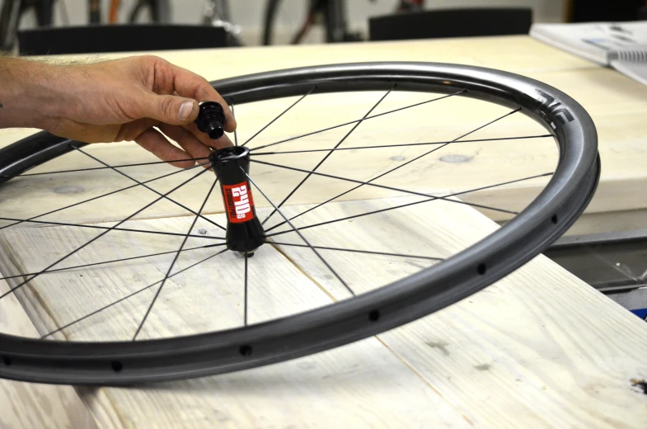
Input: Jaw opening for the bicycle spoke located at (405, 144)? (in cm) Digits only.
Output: 0.2
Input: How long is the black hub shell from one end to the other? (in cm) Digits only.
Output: 8.8
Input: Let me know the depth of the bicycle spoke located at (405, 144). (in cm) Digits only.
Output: 108.3
